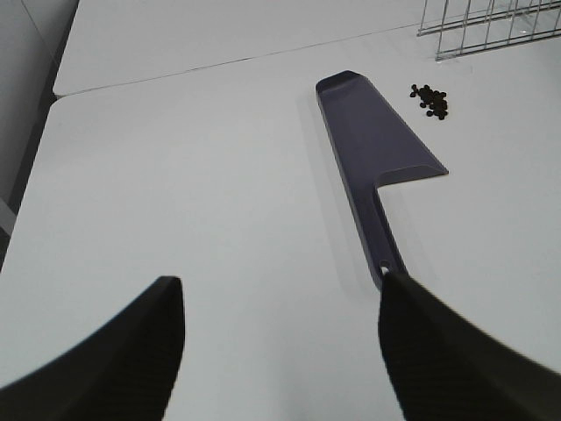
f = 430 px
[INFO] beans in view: Y
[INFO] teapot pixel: No teapot in view
